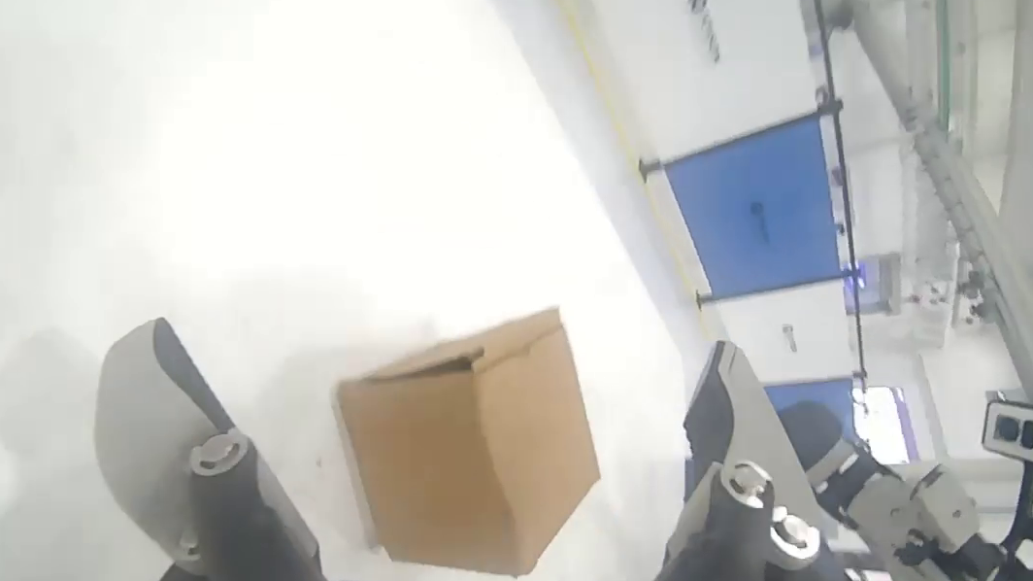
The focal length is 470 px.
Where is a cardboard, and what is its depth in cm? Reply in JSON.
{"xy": [469, 437], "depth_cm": 17.1}
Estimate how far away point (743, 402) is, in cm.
10.0
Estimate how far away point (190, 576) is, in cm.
8.0
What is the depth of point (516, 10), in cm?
209.4
